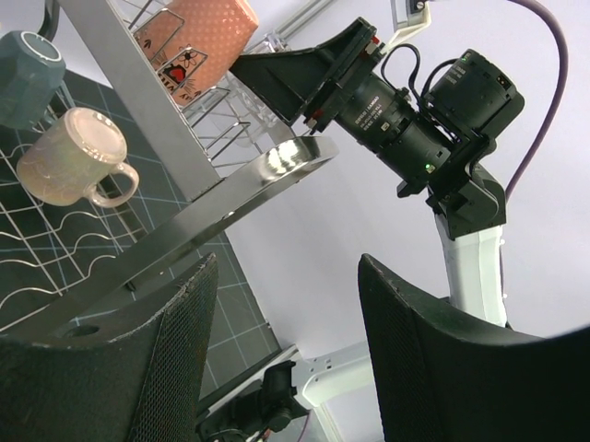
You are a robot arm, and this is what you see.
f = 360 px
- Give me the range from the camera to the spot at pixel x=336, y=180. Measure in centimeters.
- 89.6 cm
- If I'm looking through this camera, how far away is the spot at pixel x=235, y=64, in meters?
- 0.309 m
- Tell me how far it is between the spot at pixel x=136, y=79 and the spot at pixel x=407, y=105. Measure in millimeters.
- 224 mm
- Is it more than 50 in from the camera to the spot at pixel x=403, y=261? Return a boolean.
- false
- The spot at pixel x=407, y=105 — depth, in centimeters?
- 32.4 cm
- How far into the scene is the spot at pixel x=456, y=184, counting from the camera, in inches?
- 13.2 in
